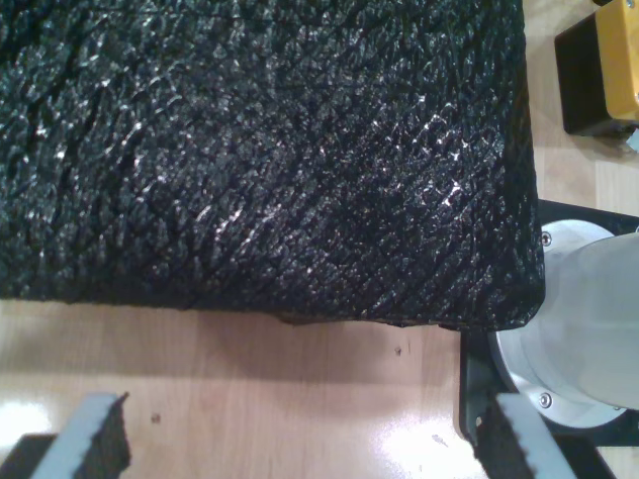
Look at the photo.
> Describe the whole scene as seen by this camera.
A large, shiny item with a crinkled surface covers most of the upper view, above a light wood-look surface. On the right, a pale rounded part is mounted on a flat plate with screws, and a two-tone box sits in the upper corner. The blurry tips of two gripper fingers show along the bottom edge.
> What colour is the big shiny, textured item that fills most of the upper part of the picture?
It is black.
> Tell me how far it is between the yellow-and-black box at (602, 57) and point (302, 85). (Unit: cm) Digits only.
22.6
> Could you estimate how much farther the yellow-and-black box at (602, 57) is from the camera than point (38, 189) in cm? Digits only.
17.4
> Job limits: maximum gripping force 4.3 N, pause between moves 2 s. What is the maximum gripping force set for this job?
4.3 N
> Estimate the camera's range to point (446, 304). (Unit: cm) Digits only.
24.1
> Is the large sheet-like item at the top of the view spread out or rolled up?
It is spread out.
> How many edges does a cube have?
A cube has twelve edges.
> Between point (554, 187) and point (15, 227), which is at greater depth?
point (554, 187)
